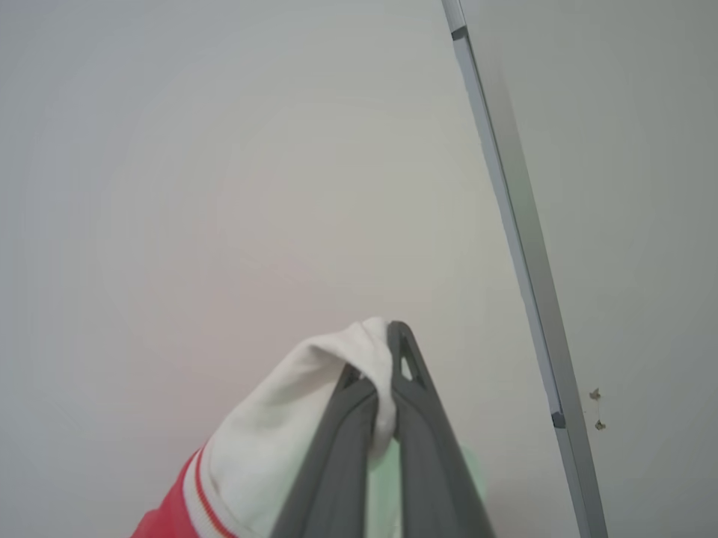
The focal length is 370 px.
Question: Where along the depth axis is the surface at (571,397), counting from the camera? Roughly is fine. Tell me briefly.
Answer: Roughly 0.38 m from the viewpoint.

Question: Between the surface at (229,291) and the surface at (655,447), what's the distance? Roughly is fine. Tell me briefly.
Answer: I'd say 0.49 m.

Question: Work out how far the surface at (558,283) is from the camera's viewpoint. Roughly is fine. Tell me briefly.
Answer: Roughly 0.36 m from the viewpoint.

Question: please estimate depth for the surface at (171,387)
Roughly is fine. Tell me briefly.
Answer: Estimated at 0.37 m.

